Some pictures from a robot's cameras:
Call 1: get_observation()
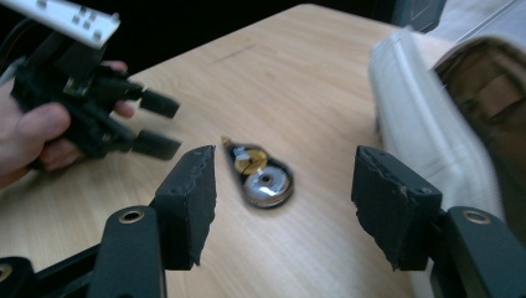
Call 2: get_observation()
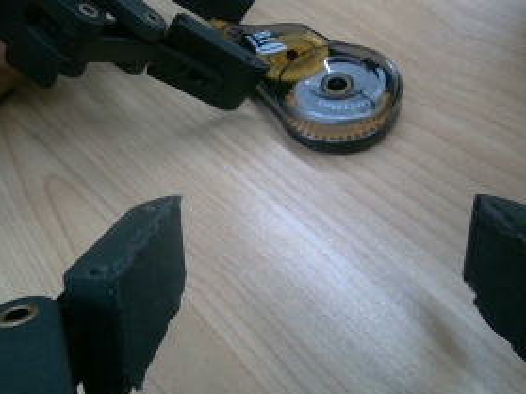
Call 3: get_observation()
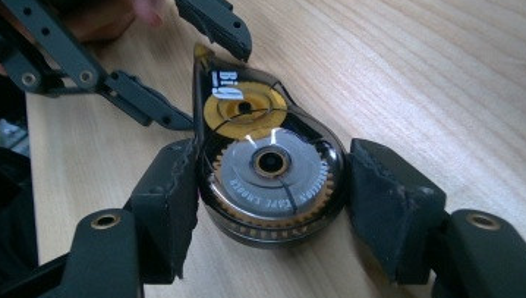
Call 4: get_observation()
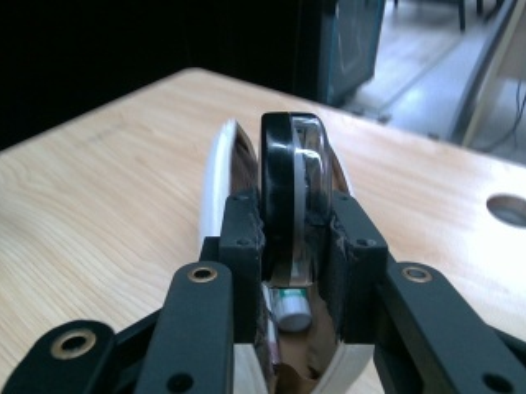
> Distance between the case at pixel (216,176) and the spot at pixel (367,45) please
1846 millimetres
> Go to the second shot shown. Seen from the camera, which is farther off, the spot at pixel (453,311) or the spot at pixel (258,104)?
The spot at pixel (258,104)
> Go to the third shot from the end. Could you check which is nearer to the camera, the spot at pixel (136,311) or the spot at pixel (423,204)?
The spot at pixel (136,311)
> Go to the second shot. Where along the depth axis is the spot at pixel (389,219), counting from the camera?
136 millimetres
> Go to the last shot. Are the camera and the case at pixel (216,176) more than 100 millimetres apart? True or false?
True
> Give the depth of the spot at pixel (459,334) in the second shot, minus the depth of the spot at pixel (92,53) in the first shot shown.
-106 millimetres
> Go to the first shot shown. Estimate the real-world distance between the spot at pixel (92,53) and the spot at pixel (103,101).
58 millimetres
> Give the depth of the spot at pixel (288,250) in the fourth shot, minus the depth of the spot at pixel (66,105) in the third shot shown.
-108 millimetres
